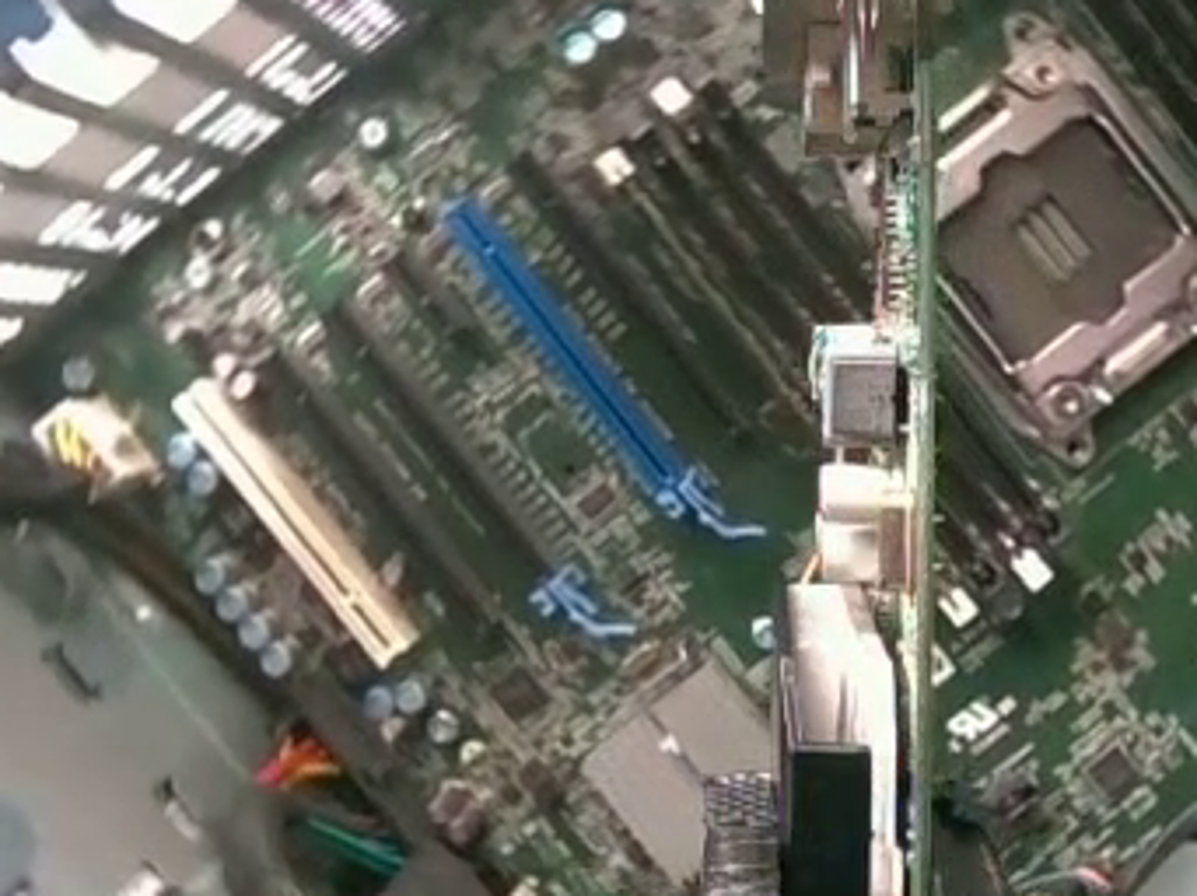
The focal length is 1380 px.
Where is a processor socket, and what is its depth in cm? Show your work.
Position in the image: (1090, 260)
Edge pixels: (957, 107), (1160, 361)
Span in pixels = √((1160 − 957)² + (361 − 107)²) = 325 px
Physical span ≈ 8.4 cm
Distance from the camera = focal length × physical span / span in pixels = 1380 × 8.4 / 325 = 35.7 cm
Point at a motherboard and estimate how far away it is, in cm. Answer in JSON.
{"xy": [470, 397], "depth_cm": 35.9}
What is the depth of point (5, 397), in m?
0.355
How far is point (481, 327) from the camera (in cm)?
35.9
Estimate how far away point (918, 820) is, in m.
0.129
